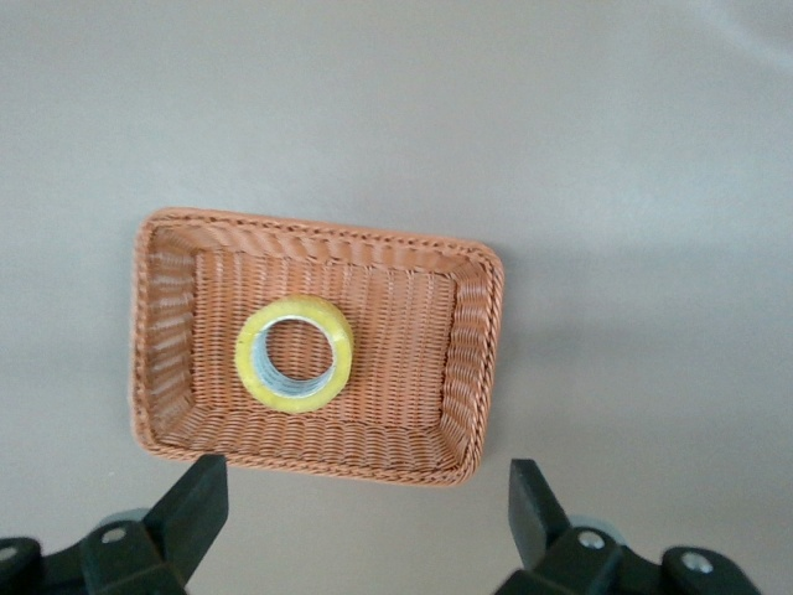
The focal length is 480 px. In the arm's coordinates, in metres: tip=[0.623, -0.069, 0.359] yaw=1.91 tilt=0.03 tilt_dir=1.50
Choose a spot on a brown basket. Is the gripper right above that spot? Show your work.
Brown basket: at (416, 296)
Where the gripper would land: (383, 328)
Error right in the picture ≈ 0.036 m
Error up in the picture ≈ 0.034 m
Picture right, in the arm's axes = (cos(yaw), sin(yaw)) = (cos(1.91), sin(1.91)) = (-0.333, 0.943)
Picture up, in the arm's axes = (-sin(yaw), cos(yaw)) = (-0.943, -0.333)
Move = error right × picture right + error up × picture up = 0.036 × (-0.333, 0.943) + 0.034 × (-0.943, -0.333) = (-0.044, 0.023) m
Goal = tip + move = (0.623, -0.069) + (-0.044, 0.023) = (0.579, -0.046) m
Distance to move = √((-0.044)² + 0.023²) = 0.050 m
Lined up (within 0.02 m)? 0.050 ≥ 0.02, so no
